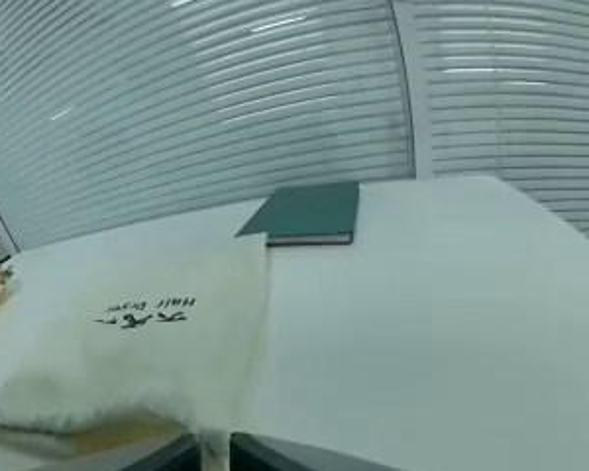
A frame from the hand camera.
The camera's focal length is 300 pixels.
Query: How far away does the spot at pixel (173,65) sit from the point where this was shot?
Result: approx. 19.4in
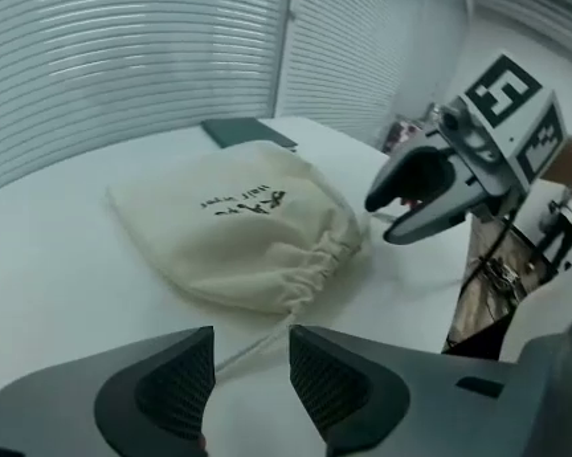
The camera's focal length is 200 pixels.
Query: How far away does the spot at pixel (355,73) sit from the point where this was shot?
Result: approx. 29.1in
